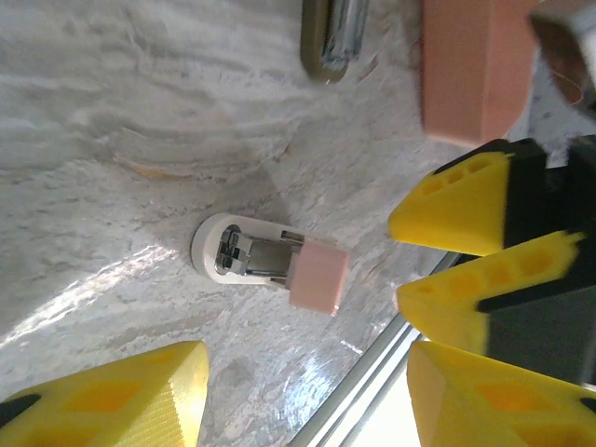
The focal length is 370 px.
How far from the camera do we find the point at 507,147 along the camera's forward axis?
0.573 ft

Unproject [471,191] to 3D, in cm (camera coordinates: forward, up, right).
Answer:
(17.4, 1.6, 8.1)

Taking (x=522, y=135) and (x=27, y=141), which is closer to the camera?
(x=27, y=141)

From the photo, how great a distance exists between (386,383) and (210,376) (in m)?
0.216

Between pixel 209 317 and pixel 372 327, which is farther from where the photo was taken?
pixel 372 327

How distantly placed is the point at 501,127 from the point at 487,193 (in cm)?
15.6

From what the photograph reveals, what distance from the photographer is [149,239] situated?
12.4 cm

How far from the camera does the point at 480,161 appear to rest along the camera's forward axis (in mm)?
177

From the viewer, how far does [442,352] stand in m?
0.081

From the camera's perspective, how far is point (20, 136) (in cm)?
9.1

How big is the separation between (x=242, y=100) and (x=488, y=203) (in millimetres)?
124

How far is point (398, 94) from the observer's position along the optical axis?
9.18 inches

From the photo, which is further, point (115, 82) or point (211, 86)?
point (211, 86)

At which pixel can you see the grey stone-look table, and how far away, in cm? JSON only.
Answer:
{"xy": [111, 141], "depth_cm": 10.8}

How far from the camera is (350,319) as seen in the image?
0.246 metres

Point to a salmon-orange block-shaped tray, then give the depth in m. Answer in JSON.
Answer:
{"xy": [475, 65], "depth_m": 0.223}

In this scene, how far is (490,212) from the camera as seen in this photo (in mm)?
178

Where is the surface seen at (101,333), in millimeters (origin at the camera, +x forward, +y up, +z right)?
(117, -35, -65)

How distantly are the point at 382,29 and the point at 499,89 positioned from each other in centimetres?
18.0
